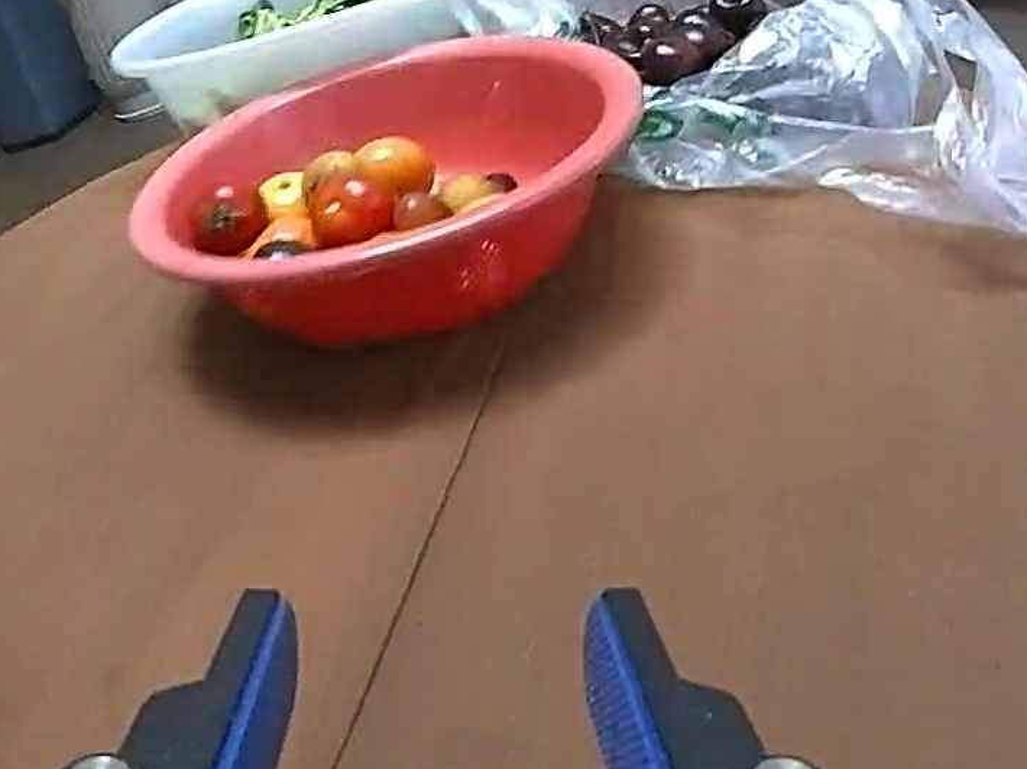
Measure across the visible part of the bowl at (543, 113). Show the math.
Actual size ~ 15.6 cm
Edges: (171, 275), (638, 120)
Size in the image = sqrt((638 - 171)**2 + (275 - 120)**2) = 492 px
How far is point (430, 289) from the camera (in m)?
0.270
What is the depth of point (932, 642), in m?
0.170
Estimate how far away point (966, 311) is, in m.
0.250
